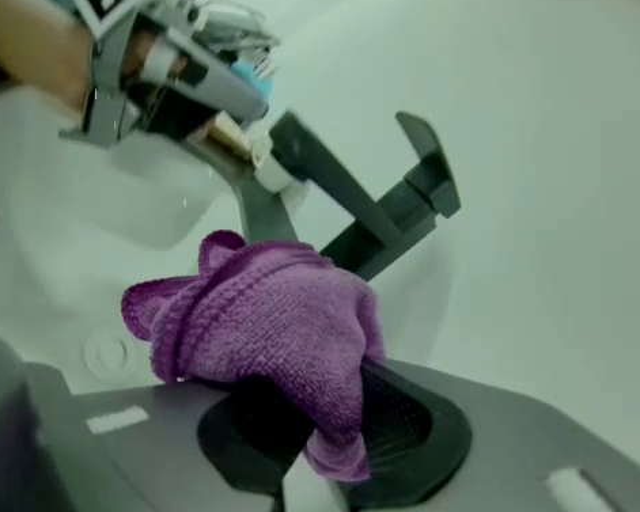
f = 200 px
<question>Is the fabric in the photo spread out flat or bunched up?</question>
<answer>Bunched up</answer>
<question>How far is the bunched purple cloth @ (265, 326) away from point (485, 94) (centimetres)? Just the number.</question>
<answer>37.0</answer>
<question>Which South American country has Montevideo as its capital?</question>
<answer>Uruguay has Montevideo as its capital.</answer>
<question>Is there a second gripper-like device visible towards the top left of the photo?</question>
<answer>Yes, a second gripper-like device is visible towards the top left.</answer>
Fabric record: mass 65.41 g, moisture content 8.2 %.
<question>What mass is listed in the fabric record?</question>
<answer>65.41 g</answer>
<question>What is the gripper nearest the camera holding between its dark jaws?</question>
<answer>A purple cloth is between the gripper's dark jaws.</answer>
